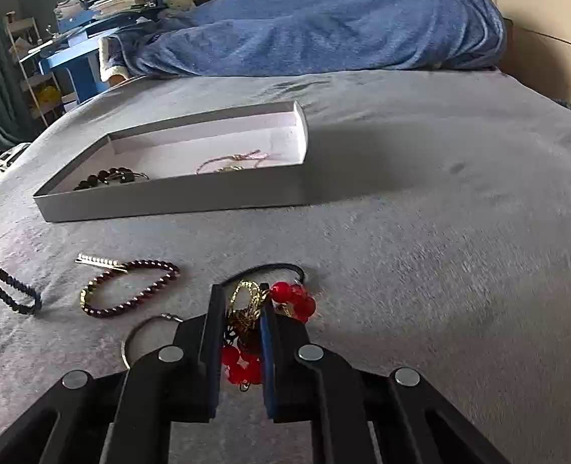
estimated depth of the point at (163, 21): 104.1cm
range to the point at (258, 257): 21.1cm
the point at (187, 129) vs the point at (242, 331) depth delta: 28.9cm
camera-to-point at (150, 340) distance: 16.1cm
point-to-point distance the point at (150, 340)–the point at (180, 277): 5.3cm
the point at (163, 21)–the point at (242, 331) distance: 141.7cm
